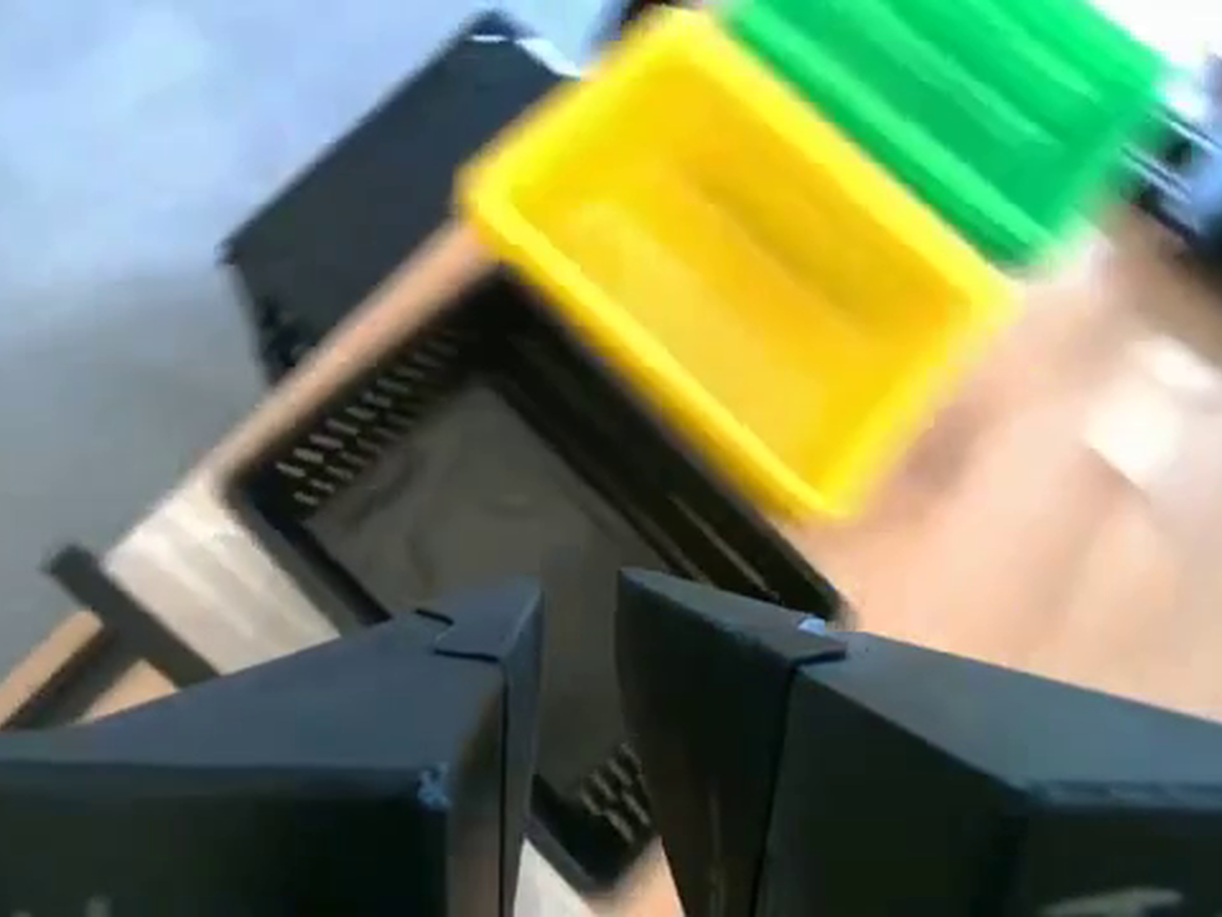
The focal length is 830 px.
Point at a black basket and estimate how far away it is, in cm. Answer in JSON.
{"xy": [479, 469], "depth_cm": 30.3}
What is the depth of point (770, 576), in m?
0.268
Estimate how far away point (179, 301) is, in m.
1.279
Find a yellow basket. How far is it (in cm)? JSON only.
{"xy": [757, 276], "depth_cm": 33.9}
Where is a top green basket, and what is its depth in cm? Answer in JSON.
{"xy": [994, 92], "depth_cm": 36.2}
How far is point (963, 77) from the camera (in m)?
0.363
